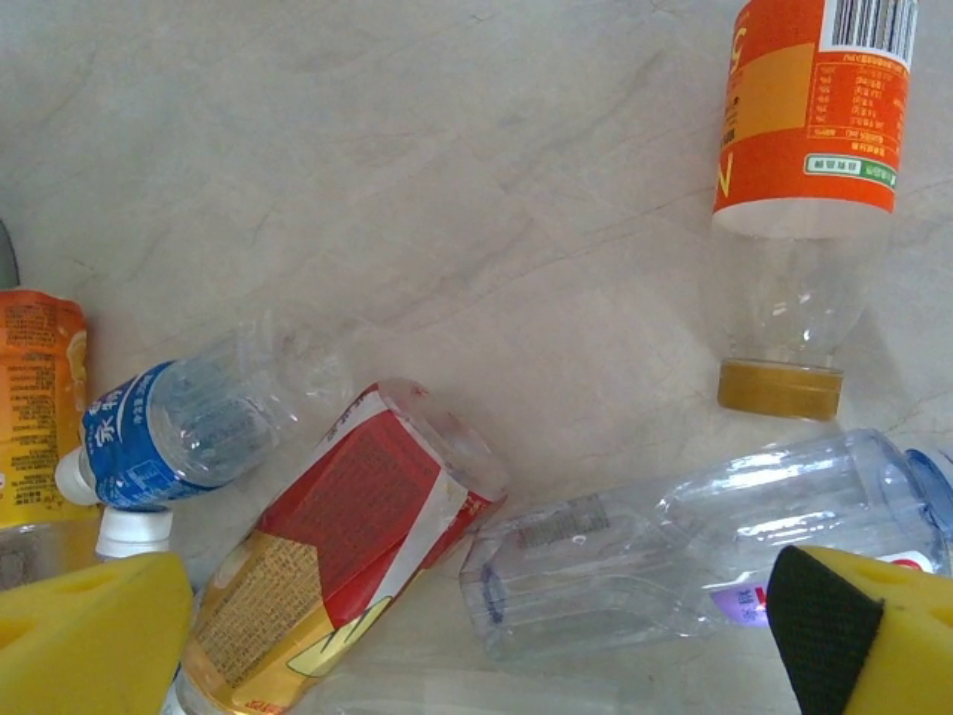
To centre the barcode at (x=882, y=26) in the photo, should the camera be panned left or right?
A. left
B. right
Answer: B
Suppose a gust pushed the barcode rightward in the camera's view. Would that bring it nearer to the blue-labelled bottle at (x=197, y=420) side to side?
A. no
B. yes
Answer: A
